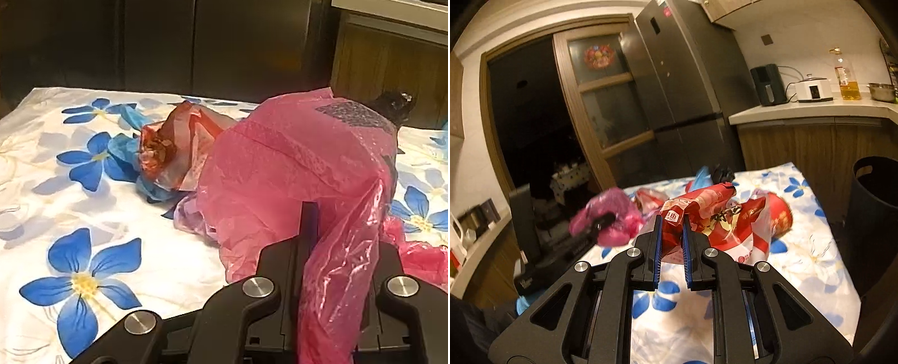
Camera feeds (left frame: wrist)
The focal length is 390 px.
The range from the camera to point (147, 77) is 126.3 centimeters.
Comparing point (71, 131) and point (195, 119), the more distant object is point (71, 131).
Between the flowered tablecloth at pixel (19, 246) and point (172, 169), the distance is 14.8 centimeters.
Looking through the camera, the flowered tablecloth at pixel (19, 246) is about 27.3 centimeters away.
